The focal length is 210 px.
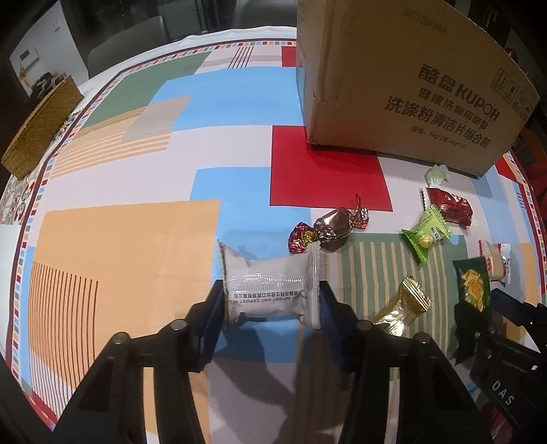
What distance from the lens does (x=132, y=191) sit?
15.7 cm

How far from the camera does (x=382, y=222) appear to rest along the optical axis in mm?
141

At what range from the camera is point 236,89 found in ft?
0.683

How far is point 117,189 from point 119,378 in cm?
17.6

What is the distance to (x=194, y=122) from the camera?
18.6 cm

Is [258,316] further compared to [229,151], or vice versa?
[229,151]

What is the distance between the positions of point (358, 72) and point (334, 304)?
0.134 m

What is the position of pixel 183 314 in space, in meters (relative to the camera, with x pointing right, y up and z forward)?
(-0.056, -0.053, 0.120)

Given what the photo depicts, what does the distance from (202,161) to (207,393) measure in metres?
0.175

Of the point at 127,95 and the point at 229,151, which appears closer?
the point at 229,151

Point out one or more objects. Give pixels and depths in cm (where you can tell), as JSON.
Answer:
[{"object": "cardboard box", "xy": [410, 74]}, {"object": "table", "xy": [136, 239], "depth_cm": 14.0}, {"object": "gold-wrapped candy", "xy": [401, 307], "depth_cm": 11.1}, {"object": "white snack packet", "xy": [268, 285], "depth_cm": 10.2}]

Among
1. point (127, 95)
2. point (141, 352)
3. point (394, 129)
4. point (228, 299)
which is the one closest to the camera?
point (141, 352)

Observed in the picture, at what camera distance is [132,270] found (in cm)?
13.1

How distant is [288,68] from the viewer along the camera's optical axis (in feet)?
0.764

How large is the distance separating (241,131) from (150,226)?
0.114 metres

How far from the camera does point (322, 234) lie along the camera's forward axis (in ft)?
0.404

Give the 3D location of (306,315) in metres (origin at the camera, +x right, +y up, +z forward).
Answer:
(0.019, -0.046, 0.107)

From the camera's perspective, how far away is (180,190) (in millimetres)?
154
